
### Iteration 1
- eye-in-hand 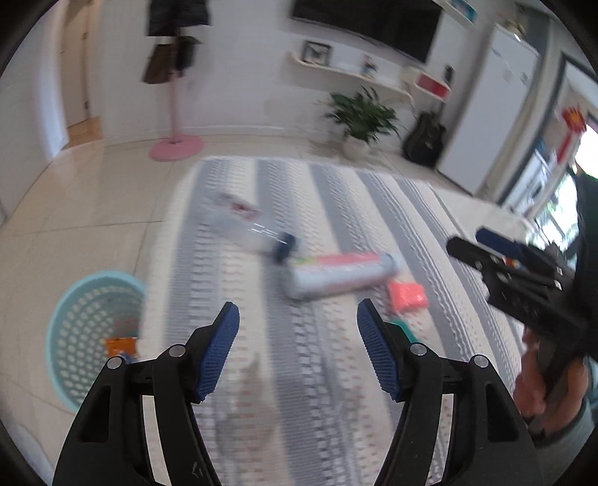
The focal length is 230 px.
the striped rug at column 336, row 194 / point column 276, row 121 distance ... 1311mm.
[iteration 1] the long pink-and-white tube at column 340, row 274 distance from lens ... 270mm.

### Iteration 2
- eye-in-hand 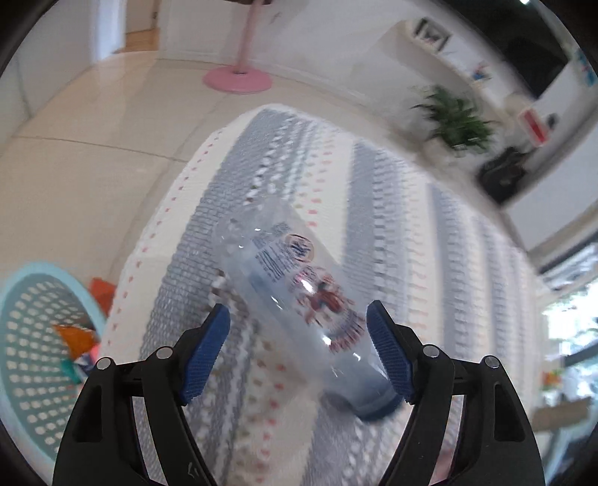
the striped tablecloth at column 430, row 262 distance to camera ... 214mm.
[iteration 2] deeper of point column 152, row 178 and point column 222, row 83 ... Point column 222, row 83.

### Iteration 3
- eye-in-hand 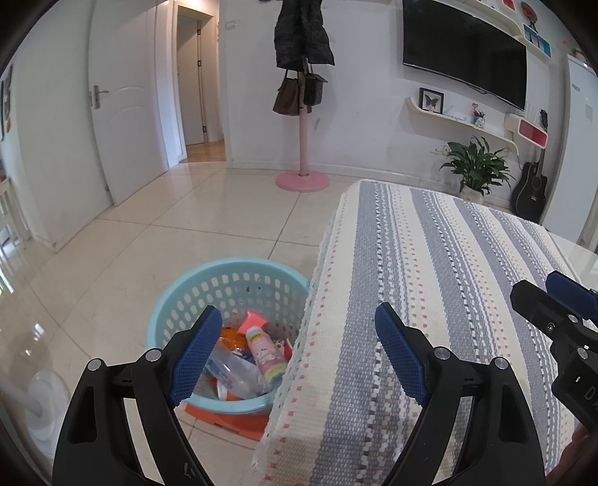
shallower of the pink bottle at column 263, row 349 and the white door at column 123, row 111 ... The pink bottle.
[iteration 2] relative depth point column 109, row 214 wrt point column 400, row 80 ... -509mm.
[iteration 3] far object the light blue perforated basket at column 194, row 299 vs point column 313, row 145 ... Point column 313, row 145.
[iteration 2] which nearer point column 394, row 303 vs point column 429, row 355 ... Point column 429, row 355.
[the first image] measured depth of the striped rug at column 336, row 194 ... 456mm.
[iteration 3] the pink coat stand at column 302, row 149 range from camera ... 1401mm.
